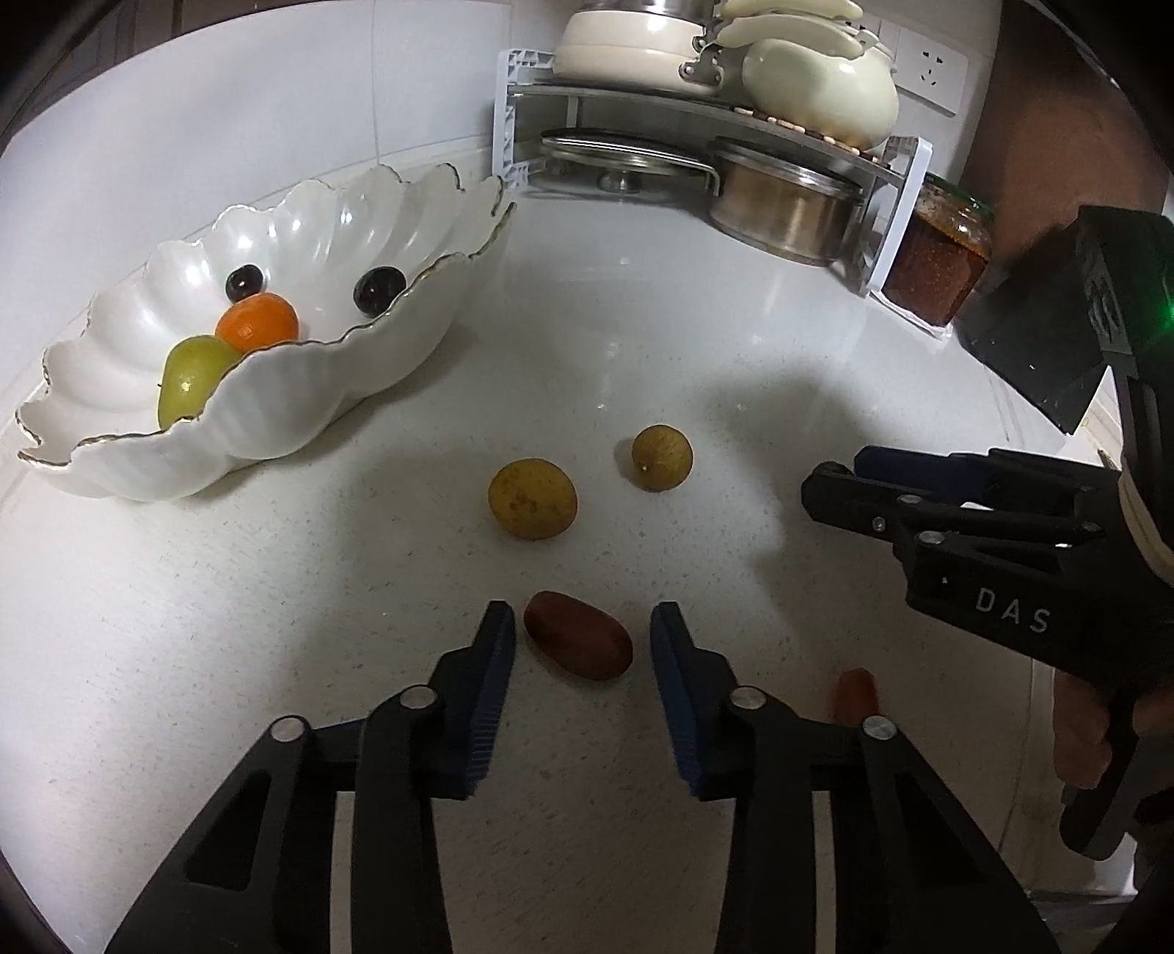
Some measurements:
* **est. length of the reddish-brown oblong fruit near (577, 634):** 32 millimetres
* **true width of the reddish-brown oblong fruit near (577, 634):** 18 millimetres
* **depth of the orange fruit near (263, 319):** 159 millimetres
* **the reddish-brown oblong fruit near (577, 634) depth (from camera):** 115 millimetres
